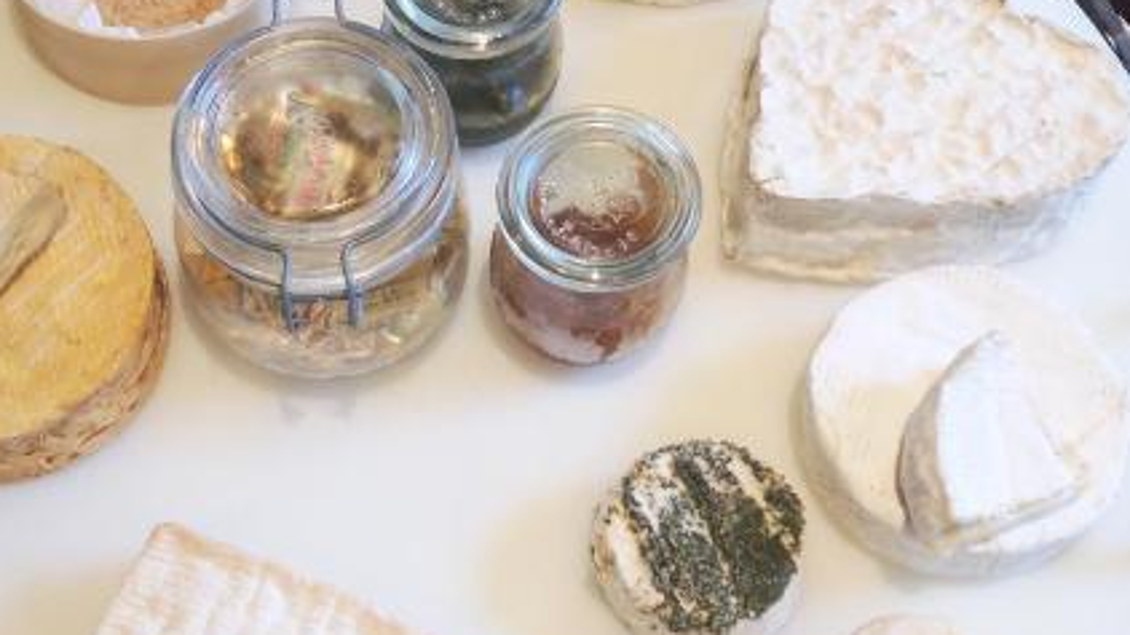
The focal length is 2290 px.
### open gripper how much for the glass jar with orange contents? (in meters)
0.065 metres

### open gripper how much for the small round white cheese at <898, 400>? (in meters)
0.108 metres

